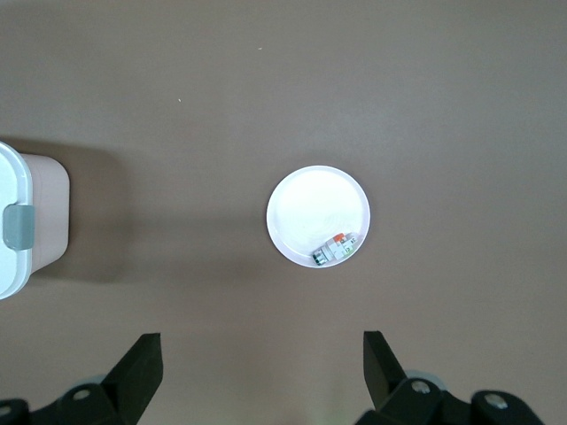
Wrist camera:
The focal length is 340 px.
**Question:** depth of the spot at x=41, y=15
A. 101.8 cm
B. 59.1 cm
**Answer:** B.

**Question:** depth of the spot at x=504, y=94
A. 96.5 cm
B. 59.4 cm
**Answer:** B.

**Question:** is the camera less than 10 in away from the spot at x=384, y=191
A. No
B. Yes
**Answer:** A.

